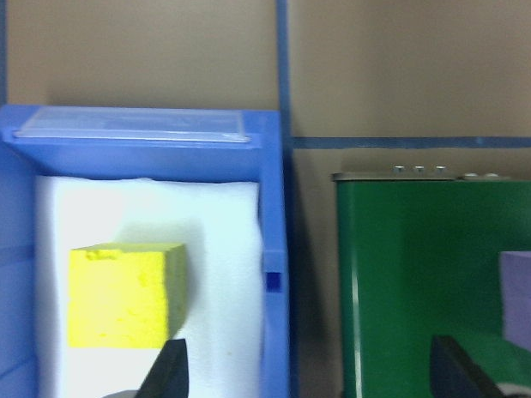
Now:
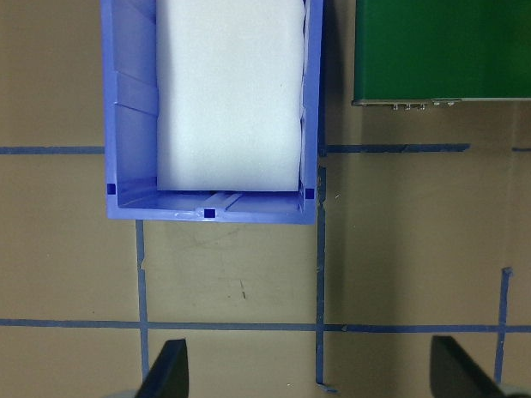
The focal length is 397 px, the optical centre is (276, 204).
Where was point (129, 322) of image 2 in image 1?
out of view
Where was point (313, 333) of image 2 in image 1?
out of view
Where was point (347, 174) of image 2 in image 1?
out of view
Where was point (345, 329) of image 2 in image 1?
out of view
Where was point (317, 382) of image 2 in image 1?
out of view
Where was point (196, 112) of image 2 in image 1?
hidden
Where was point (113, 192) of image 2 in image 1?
out of view
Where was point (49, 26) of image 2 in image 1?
out of view
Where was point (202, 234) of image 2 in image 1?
out of view
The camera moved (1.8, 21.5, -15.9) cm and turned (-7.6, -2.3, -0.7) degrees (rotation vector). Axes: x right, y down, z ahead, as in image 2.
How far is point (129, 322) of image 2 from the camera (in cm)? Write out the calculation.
Match in image 1: out of view, so can't triangulate
Depth by eye ≈ 55.6 cm
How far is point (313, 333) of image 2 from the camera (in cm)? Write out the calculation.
Match in image 1: out of view, so can't triangulate
Depth by eye ≈ 54.2 cm
